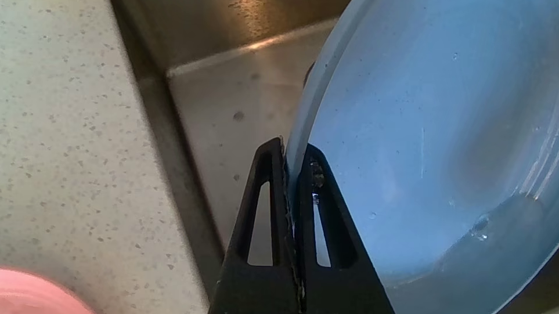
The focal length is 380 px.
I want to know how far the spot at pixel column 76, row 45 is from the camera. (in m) 0.29 metres
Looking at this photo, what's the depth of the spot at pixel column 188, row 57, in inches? 20 inches
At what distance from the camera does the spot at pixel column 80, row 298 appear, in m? 0.25 metres
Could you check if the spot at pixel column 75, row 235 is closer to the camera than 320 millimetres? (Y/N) Y
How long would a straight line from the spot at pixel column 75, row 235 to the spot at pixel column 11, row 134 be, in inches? 4 inches
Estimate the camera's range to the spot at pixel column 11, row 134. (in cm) 27 centimetres
